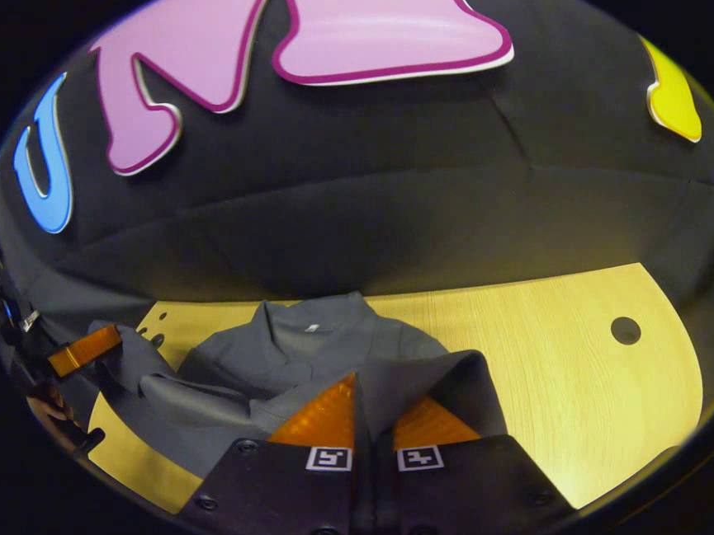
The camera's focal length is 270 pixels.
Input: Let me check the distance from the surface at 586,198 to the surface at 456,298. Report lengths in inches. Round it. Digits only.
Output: 10
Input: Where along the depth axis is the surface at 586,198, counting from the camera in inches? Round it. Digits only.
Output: 8
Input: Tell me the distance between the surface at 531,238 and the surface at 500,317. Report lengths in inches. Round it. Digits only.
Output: 5
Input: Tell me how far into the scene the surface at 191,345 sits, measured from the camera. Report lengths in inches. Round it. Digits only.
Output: 16
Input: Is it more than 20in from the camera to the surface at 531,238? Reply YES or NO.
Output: NO
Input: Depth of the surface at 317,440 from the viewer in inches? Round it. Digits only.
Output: 3
